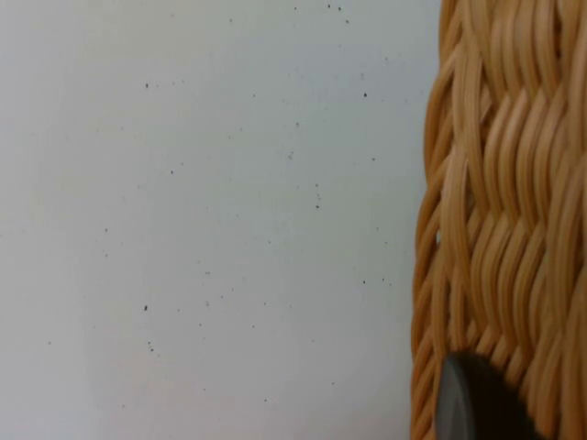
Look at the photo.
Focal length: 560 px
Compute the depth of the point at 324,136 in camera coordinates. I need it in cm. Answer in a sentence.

Judging by eye, the point at 324,136 is 21 centimeters from the camera.

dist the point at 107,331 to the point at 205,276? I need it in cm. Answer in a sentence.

The vector from the point at 107,331 to the point at 205,276 has a length of 4 centimeters.

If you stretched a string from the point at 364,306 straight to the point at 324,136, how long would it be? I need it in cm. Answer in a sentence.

The vector from the point at 364,306 to the point at 324,136 has a length of 7 centimeters.

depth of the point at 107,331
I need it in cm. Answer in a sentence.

In camera coordinates, the point at 107,331 has a depth of 18 centimeters.

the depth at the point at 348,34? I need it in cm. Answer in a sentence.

In camera coordinates, the point at 348,34 has a depth of 21 centimeters.

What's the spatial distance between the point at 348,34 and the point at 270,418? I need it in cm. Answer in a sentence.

Going straight from the point at 348,34 to the point at 270,418 covers 15 centimeters.

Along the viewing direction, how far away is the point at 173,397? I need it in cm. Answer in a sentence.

The point at 173,397 appears at a camera distance of 20 centimeters.

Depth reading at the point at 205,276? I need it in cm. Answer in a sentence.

The distance between the lens and the point at 205,276 is 20 centimeters.

